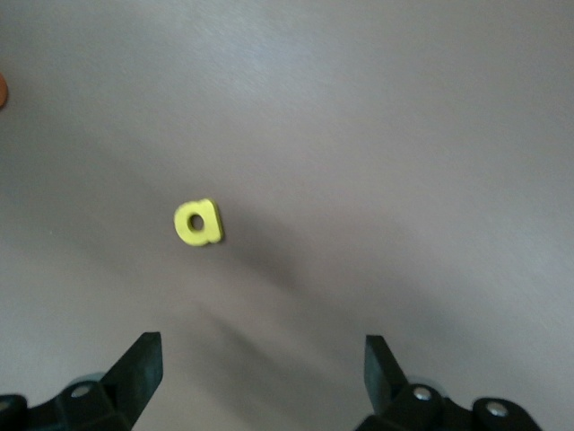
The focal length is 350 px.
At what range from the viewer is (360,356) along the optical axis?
0.691 feet

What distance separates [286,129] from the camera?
19.2 cm

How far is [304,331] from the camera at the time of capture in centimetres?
21.1

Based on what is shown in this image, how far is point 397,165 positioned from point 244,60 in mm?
102

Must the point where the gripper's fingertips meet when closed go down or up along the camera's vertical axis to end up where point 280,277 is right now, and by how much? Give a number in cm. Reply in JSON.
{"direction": "up", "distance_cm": 2.4}

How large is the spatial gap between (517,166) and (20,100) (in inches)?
11.17

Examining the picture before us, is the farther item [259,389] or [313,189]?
[259,389]

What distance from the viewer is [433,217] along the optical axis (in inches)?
7.65

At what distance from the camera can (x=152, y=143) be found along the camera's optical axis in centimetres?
19.9

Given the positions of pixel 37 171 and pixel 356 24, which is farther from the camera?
pixel 37 171

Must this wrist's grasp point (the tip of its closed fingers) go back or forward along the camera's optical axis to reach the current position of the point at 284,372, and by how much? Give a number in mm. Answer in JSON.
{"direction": "forward", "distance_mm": 52}

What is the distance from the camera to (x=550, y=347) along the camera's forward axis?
7.94 inches

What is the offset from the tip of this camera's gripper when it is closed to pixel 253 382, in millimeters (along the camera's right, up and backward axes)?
(-12, -45, -55)

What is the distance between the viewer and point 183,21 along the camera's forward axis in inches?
7.36

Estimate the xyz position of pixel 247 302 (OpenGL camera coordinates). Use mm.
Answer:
(-25, -52, -210)

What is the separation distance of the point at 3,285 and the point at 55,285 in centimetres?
3.5

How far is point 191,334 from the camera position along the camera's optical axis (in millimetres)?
216

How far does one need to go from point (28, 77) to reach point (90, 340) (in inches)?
6.42

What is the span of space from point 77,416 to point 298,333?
0.437 feet

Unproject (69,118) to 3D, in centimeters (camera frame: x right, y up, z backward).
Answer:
(-12.8, 5.7, -20.0)

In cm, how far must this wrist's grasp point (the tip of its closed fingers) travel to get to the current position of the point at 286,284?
4.8

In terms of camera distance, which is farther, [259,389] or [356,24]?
[259,389]

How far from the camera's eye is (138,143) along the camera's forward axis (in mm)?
199

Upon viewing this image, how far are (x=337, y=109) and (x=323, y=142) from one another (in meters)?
0.019

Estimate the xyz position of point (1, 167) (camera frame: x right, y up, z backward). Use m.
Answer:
(-0.173, 0.030, -0.207)
